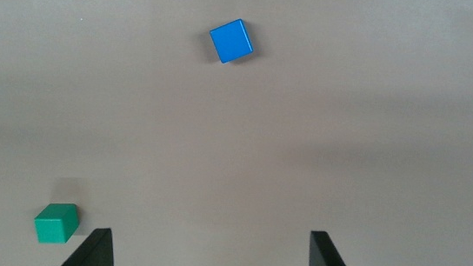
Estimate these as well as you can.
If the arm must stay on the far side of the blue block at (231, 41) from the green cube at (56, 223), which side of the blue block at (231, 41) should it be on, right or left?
Right
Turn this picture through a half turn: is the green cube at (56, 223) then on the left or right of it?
Right
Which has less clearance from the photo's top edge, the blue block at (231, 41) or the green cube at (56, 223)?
The blue block
